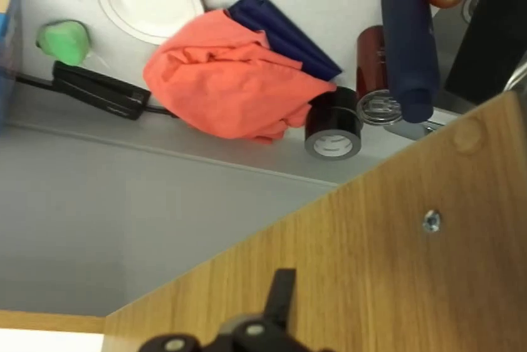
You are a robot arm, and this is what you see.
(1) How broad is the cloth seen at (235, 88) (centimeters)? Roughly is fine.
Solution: 28
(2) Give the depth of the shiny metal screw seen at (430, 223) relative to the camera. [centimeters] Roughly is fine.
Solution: 16
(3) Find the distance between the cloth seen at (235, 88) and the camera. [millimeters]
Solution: 843
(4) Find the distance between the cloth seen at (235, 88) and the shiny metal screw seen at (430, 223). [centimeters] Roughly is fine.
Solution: 75
